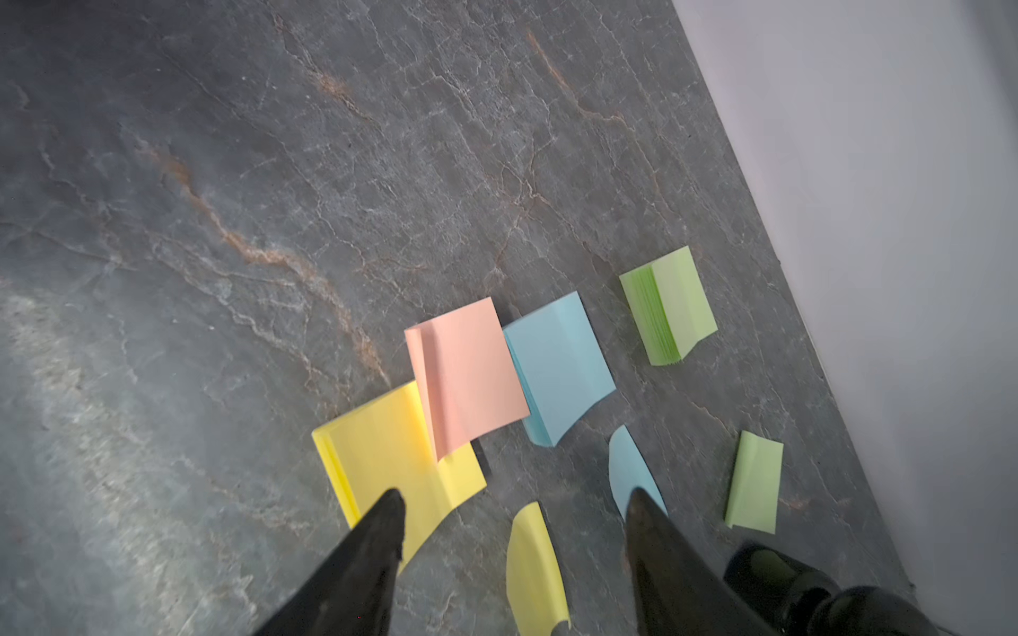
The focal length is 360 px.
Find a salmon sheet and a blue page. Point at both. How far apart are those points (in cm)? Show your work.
Salmon sheet: at (468, 374), depth ≈ 22.7 cm
Blue page: at (627, 462), depth ≈ 27.7 cm
Offset across the image ≈ 13.8 cm
Depth offset = 27.7 - 22.7 = 5.0 cm
Total distance = sqrt(offset across the image^2 + depth offset^2) = sqrt(13.8^2 + 5.0^2) = 14.7 cm
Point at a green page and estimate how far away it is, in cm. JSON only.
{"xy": [754, 481], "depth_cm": 32.1}
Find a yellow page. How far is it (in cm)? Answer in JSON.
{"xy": [534, 562], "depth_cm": 24.1}
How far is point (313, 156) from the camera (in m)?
0.224
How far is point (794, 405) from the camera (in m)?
0.365
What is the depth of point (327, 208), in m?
0.222
